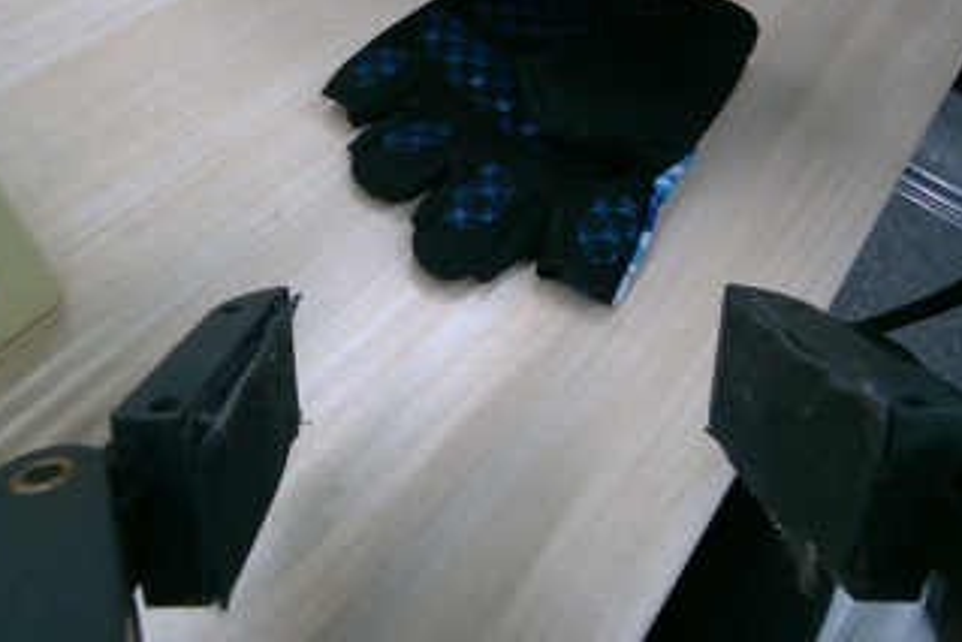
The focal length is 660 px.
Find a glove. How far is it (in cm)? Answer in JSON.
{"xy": [538, 94], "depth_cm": 16.3}
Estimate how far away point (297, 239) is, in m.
0.148
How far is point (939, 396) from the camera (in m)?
0.062
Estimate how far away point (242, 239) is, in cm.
14.7
